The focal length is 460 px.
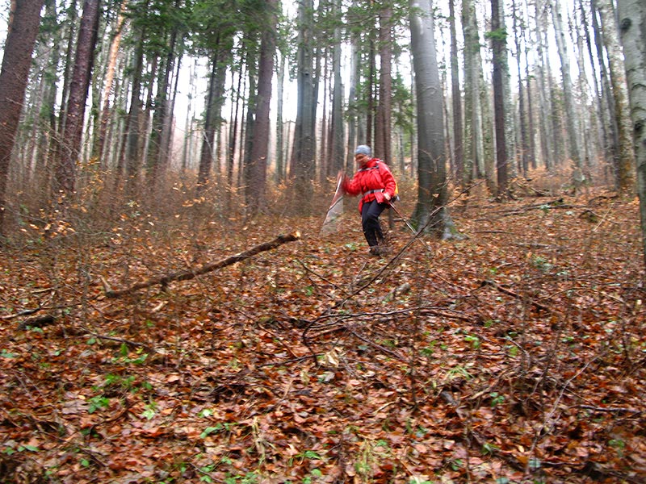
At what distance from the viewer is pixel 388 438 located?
10.9 feet

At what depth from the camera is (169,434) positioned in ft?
11.3

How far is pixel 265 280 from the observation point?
6051 millimetres

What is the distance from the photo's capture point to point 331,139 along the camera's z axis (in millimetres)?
19344

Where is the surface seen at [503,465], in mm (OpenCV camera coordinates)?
(1172, 1456, 2957)

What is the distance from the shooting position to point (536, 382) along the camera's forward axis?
351 cm

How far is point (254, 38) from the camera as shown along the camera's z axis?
13.4m

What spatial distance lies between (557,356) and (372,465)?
1977 millimetres

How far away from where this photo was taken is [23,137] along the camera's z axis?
12.0m

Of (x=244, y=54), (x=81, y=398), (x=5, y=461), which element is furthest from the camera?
(x=244, y=54)

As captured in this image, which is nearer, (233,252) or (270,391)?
(270,391)

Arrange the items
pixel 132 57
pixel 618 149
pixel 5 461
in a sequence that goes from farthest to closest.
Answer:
pixel 132 57
pixel 618 149
pixel 5 461

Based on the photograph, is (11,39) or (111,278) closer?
(111,278)

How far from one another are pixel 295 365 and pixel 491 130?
14110mm

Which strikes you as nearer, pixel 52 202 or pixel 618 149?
pixel 52 202

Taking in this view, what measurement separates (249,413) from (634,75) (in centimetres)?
380

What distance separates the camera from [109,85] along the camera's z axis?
12.3 meters

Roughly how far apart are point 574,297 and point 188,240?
186 inches

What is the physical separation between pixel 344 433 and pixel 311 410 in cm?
44

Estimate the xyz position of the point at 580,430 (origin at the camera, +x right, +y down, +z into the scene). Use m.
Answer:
(1.79, 1.31, 3.16)

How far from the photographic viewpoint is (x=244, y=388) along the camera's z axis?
402 centimetres

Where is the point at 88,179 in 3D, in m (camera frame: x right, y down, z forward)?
(-3.44, -0.92, 6.68)

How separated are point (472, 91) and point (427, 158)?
8.81 metres
